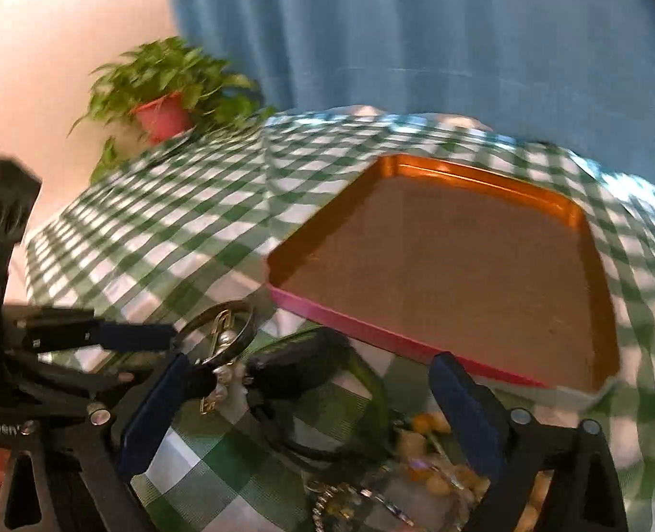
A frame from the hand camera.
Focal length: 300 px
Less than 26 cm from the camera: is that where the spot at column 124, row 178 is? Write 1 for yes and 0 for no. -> 0
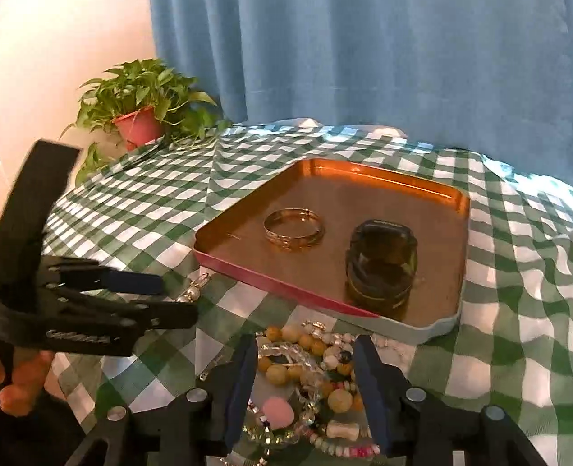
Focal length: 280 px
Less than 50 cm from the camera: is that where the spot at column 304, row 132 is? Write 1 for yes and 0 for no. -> 0
